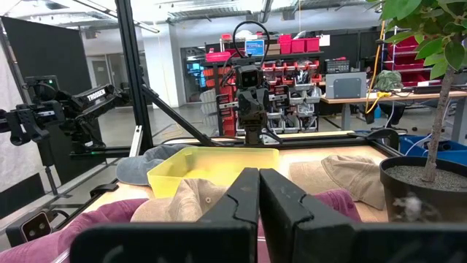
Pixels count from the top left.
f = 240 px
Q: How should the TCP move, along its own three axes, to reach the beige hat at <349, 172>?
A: 219 millimetres right / 186 millimetres down / 319 millimetres forward
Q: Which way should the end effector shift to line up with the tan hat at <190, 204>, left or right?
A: left
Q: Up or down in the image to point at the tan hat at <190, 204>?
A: down
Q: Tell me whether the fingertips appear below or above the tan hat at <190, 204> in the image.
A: above
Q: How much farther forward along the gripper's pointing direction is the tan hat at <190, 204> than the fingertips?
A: 155 millimetres
